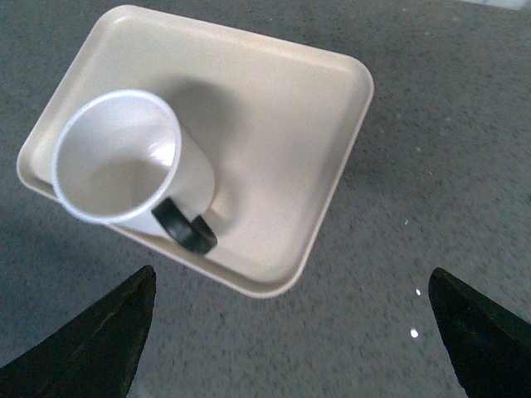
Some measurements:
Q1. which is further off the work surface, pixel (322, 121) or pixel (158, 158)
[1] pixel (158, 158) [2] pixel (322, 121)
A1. 1

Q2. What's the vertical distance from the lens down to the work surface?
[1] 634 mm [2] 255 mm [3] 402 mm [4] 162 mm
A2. 2

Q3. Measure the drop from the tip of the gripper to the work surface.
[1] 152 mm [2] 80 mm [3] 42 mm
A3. 1

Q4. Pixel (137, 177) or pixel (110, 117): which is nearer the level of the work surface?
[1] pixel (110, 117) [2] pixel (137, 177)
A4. 2

